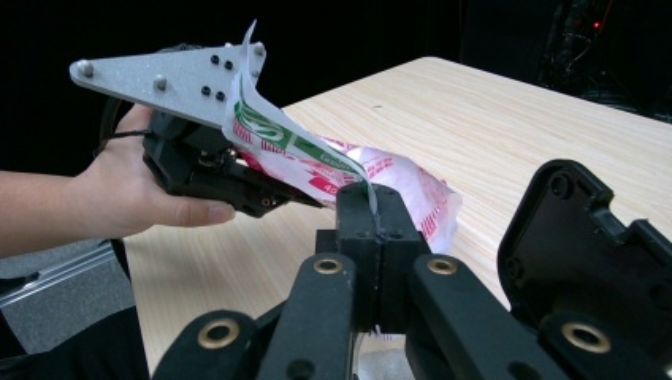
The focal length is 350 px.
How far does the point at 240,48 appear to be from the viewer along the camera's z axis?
0.618 ft

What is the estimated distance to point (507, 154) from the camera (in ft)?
1.319

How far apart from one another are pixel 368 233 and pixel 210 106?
0.401 ft

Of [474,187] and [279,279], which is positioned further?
[474,187]

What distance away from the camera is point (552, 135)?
1.387 ft

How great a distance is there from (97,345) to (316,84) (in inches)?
48.20

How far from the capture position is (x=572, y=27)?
1.586 m

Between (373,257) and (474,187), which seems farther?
(474,187)

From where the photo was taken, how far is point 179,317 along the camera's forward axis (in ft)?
0.922

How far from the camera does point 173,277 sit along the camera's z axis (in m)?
0.314

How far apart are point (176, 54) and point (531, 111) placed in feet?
1.534

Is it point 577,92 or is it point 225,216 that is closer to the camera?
point 225,216

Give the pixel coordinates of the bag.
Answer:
(401, 184)

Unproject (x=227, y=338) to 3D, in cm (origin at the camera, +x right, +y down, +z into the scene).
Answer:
(-1.7, 2.4, 5.5)

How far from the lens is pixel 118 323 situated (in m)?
0.379

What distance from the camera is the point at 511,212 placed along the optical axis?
0.328 metres

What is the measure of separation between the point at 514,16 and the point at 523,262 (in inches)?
59.61

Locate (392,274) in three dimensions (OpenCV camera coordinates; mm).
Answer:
(13, 19, 79)
